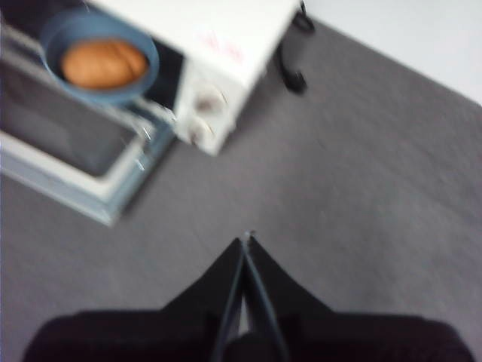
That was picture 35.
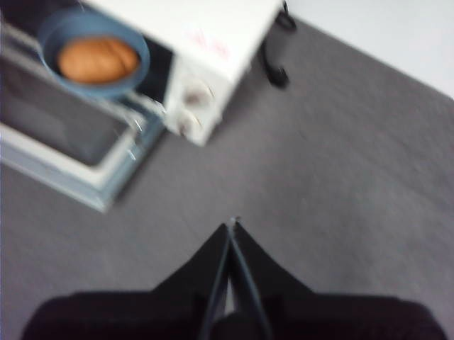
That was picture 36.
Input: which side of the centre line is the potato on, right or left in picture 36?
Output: left
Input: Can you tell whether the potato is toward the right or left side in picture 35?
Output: left
